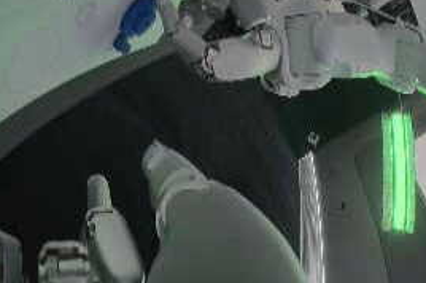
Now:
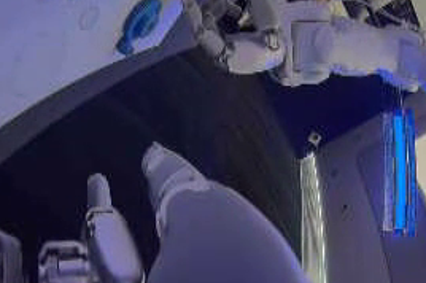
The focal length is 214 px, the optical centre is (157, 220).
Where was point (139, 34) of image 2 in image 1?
[135, 31]
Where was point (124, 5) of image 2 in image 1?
[121, 2]
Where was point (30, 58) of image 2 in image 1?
[26, 54]
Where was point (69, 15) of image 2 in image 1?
[65, 11]
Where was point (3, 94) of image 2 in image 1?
out of view
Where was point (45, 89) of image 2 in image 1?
[41, 87]
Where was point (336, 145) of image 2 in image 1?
[334, 144]
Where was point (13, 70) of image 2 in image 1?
[9, 67]
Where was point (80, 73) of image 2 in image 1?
[77, 71]
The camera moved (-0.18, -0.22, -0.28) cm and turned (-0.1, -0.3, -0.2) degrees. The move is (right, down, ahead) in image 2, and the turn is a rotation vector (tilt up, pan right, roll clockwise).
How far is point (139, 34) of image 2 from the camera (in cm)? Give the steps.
Match in image 1: (135, 31)
Lens distortion: too large to triangulate
Estimated depth: about 24.9 cm
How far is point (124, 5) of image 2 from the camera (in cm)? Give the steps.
Match in image 1: (121, 2)
Lens distortion: too large to triangulate
Estimated depth: about 19.6 cm
